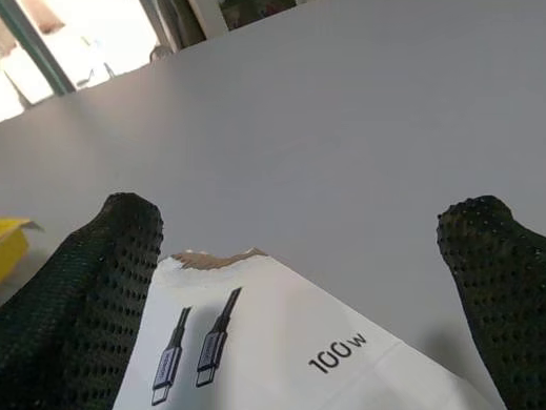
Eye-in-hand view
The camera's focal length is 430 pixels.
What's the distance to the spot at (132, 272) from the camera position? Looks like 8.3 cm.
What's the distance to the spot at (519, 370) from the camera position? Looks like 7.5 cm.
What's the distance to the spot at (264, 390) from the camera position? Looks like 12.0 cm.
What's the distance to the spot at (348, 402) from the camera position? Looks like 11.3 cm.
